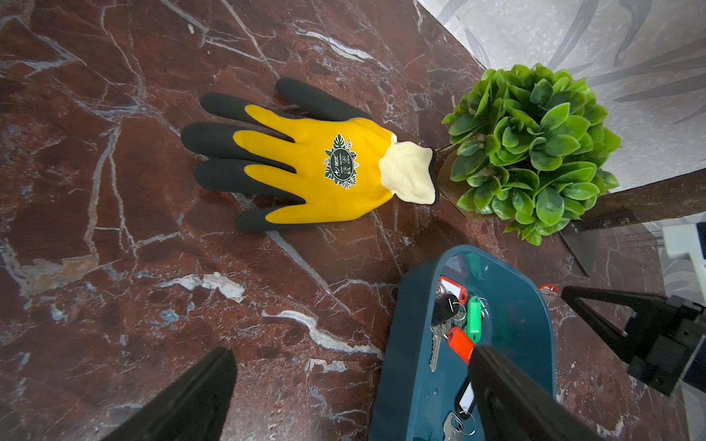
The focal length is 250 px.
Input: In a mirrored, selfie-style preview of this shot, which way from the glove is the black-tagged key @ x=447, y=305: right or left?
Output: left
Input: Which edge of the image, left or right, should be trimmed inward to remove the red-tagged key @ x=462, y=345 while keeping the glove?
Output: right
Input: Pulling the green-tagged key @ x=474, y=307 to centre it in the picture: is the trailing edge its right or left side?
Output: right
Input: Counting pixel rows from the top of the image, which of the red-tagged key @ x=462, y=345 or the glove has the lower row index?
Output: the glove
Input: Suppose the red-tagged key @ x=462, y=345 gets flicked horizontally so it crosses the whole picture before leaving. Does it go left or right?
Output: left
